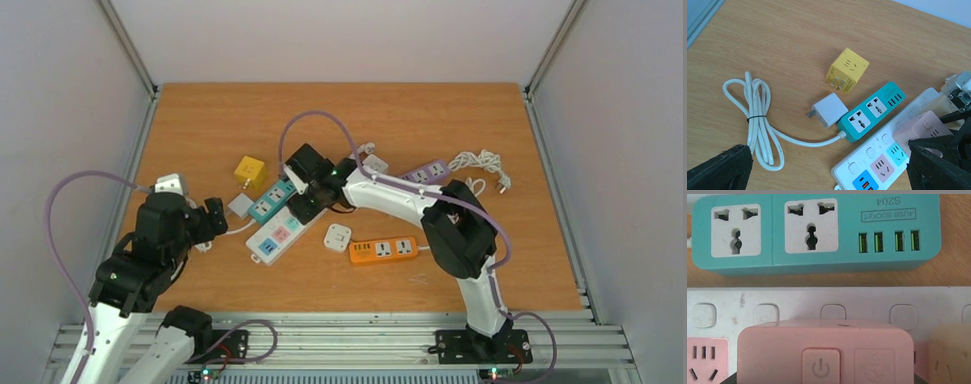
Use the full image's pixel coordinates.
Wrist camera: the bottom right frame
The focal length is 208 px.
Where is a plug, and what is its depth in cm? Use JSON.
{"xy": [820, 352], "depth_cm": 6.7}
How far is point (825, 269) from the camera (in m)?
0.141
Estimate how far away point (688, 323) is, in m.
0.134
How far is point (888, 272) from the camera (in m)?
0.153
